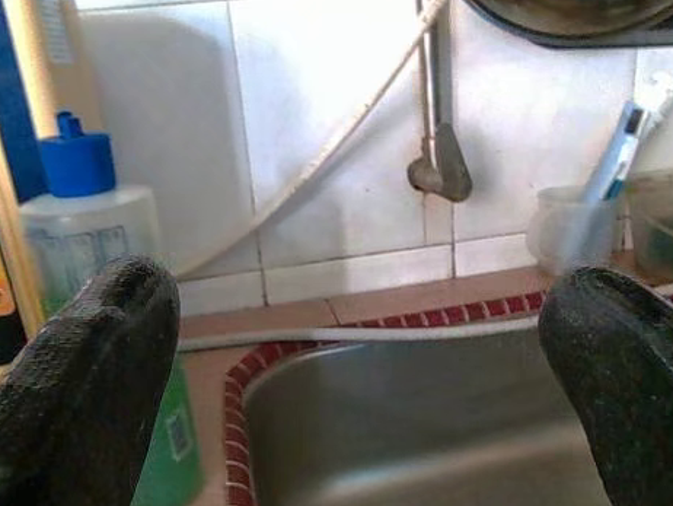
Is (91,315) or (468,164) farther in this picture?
(468,164)

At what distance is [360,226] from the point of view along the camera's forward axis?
1.815 ft

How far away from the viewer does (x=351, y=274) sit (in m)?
0.56

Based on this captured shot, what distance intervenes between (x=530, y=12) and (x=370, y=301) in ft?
0.93

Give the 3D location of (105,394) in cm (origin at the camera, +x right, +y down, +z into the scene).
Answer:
(-2.9, 1.8, 7.2)

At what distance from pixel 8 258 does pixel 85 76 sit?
0.13m

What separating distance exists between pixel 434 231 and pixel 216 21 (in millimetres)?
274

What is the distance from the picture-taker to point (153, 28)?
18.22 inches

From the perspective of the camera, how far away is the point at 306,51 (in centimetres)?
49.5

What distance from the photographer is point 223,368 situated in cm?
45.1

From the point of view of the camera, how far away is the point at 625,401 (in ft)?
0.27

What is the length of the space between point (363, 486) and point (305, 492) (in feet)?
0.20

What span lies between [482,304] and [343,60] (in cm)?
24.7

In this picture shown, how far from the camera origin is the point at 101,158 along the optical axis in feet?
0.85

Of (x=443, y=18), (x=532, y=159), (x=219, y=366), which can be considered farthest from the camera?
(x=532, y=159)

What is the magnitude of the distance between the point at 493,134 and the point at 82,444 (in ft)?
1.76

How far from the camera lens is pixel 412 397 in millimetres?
517

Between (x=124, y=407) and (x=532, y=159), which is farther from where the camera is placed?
(x=532, y=159)

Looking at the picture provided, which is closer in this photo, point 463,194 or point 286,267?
point 463,194

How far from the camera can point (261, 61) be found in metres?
0.49

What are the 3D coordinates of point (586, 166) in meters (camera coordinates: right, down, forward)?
(0.248, -0.086, 0.589)

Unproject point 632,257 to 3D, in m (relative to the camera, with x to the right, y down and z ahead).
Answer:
(0.275, 0.004, 0.552)

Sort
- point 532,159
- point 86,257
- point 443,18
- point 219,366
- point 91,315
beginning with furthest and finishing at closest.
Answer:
point 532,159 > point 443,18 > point 219,366 > point 86,257 > point 91,315
